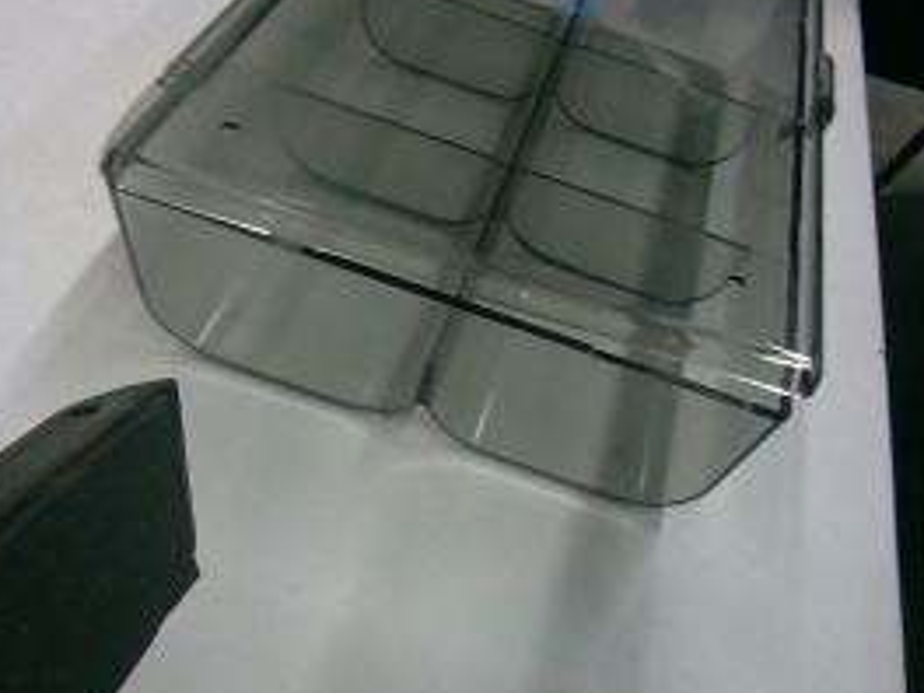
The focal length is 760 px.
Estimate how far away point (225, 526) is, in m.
0.145
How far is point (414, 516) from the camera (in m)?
0.153
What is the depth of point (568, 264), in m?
0.196
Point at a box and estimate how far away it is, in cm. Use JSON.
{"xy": [484, 225], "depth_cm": 18.4}
